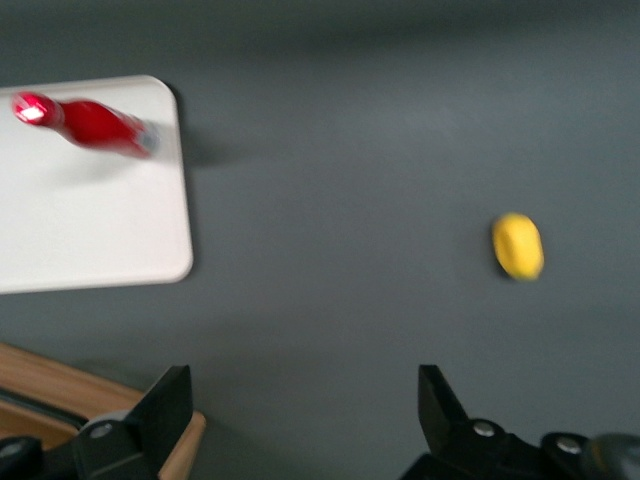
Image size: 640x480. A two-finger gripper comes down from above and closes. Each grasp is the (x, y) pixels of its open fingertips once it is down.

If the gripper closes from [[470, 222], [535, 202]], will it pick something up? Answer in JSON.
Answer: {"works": false, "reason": "slips"}

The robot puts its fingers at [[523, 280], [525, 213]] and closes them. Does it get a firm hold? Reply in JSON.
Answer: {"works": true}

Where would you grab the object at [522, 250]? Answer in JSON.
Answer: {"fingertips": [[490, 264], [538, 227]]}

